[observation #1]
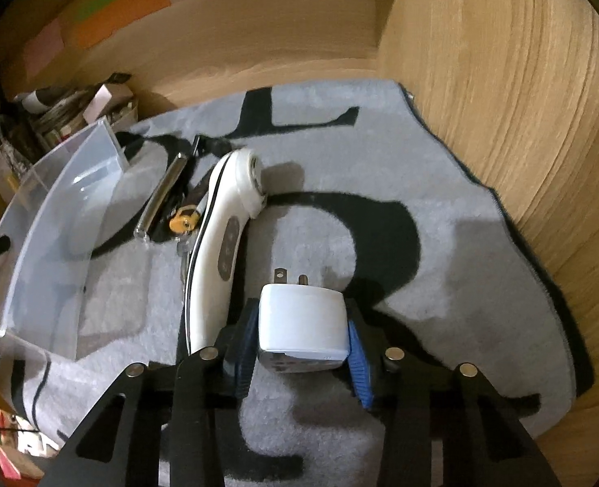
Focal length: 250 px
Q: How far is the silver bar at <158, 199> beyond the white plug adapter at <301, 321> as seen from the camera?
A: About 4 inches.
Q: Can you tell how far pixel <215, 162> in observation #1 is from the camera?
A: Roughly 9 inches.
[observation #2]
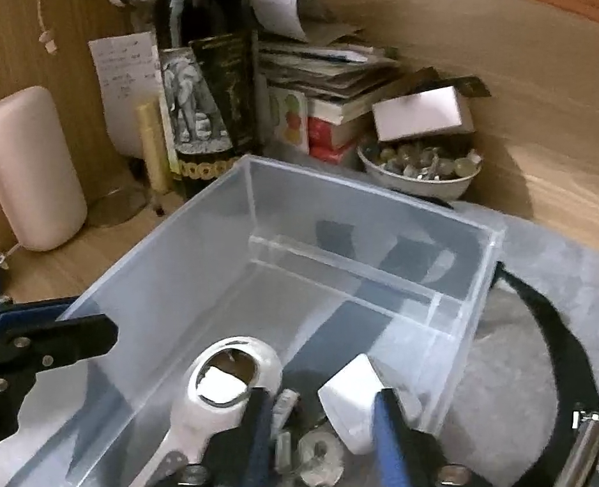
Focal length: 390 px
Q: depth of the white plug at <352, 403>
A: 6 inches or so.
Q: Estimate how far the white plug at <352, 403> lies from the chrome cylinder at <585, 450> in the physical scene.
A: 5 inches
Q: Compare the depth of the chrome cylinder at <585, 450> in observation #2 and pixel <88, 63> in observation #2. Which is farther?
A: Pixel <88, 63> in observation #2 sits farther back.
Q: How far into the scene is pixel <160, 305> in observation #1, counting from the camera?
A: Estimated at 6 inches.
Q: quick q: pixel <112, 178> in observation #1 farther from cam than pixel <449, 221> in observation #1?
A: yes
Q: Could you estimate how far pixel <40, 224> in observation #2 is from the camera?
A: Looks like 13 inches.
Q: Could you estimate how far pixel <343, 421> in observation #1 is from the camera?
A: Approximately 4 inches.
